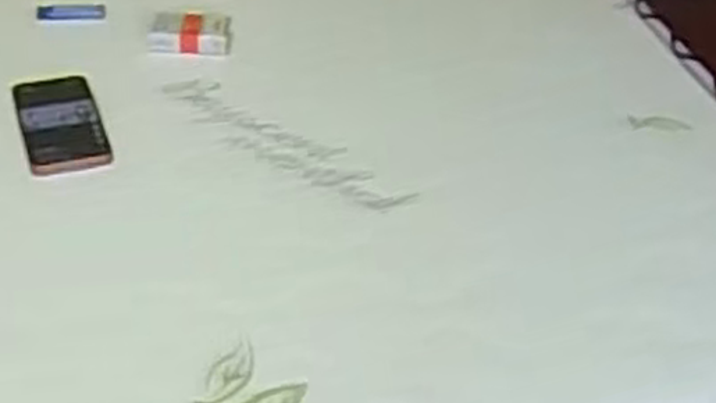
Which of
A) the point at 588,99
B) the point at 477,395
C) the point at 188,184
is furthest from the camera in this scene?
the point at 588,99

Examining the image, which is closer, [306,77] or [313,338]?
[313,338]

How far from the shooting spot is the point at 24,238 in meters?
0.935

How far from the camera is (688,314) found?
900mm

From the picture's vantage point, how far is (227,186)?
1.008 meters

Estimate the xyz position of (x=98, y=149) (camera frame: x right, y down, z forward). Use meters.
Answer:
(-0.249, -0.050, 1.045)

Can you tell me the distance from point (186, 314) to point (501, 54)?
1.767 feet

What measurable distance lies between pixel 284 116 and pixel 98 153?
0.191 meters

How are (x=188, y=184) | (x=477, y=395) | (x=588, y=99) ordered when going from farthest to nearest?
1. (x=588, y=99)
2. (x=188, y=184)
3. (x=477, y=395)

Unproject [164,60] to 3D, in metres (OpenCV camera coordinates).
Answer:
(-0.209, -0.152, 1.178)

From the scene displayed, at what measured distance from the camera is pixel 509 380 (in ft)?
2.809

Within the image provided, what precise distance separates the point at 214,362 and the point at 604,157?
452 mm

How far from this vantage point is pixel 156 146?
1.055 m

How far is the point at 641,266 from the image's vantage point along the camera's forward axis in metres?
0.939

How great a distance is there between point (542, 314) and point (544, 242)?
86 mm

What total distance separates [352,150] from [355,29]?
0.232 meters

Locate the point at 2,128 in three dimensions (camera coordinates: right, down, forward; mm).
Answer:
(-348, -71, 1068)

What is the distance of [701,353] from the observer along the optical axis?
2.883 feet

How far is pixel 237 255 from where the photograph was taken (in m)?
0.928

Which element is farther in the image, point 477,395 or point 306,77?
point 306,77

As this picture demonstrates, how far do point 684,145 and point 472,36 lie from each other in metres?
0.287

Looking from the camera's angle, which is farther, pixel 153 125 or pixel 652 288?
pixel 153 125

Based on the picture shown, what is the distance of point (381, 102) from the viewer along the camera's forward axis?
1145 millimetres
